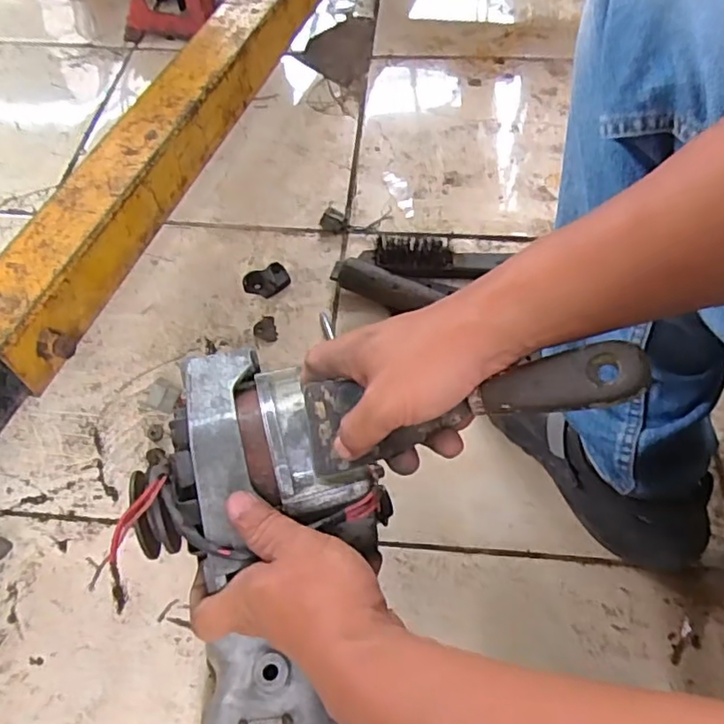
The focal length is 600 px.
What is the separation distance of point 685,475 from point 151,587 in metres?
0.465

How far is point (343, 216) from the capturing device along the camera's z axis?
78.9 cm

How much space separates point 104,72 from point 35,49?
12.5cm

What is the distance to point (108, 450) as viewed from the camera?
2.017ft

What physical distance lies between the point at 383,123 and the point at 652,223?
2.348ft

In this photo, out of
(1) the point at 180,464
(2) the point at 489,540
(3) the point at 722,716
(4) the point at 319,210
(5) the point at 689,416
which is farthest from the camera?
(4) the point at 319,210

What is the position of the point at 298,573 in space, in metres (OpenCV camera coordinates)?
(-0.031, 0.105, 0.296)

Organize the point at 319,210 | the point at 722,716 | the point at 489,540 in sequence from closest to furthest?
the point at 722,716
the point at 489,540
the point at 319,210

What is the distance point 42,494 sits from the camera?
0.587 metres

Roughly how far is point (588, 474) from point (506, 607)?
13.9cm

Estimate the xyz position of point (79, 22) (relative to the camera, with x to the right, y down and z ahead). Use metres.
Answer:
(-0.501, -0.602, 1.056)

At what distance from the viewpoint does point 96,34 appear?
1074 millimetres

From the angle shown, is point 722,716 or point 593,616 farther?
point 593,616

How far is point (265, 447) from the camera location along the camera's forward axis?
375 millimetres

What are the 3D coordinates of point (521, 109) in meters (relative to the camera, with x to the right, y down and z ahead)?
(0.247, -0.390, 0.920)

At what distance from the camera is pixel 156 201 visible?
2.051 ft

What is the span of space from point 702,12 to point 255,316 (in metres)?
0.516

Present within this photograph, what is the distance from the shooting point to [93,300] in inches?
22.21

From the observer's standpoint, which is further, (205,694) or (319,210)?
(319,210)

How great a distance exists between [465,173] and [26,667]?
763 millimetres

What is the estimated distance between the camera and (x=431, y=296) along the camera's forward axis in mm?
677

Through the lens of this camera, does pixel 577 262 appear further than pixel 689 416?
No

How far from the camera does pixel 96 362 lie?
67.2cm
